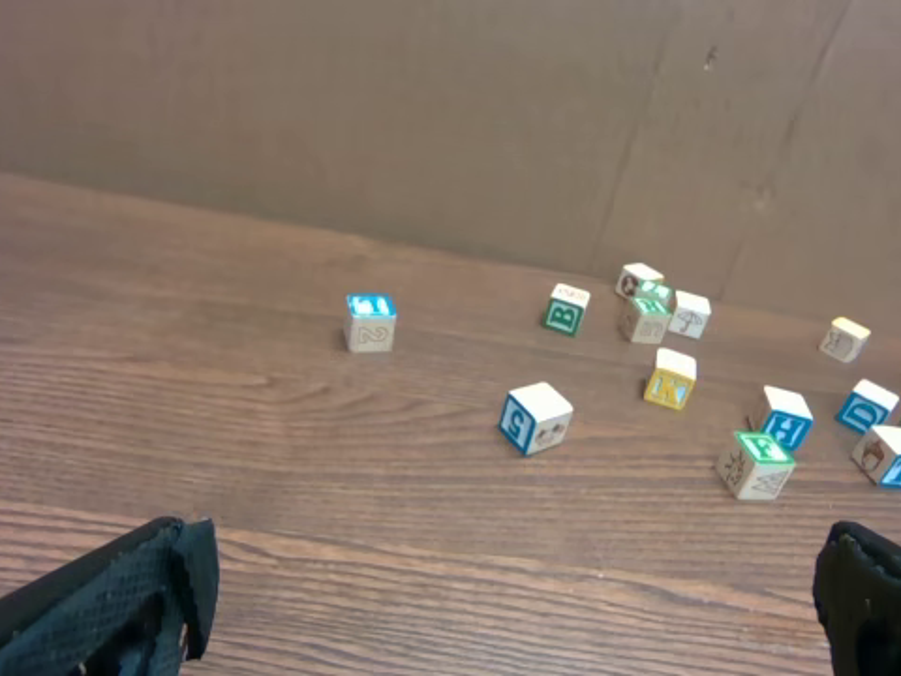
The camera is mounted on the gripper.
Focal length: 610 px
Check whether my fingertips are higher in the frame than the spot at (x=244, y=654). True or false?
True.

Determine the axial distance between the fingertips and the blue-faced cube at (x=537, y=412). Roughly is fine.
0.24 m ahead.

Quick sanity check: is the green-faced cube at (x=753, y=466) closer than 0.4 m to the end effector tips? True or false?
true

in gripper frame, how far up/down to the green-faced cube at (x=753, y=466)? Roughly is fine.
Go 0.16 m down.

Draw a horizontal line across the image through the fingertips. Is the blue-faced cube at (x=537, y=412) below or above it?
The blue-faced cube at (x=537, y=412) appears above the fingertips in the image.

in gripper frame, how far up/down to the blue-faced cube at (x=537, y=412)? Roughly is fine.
It's 0.13 m down.

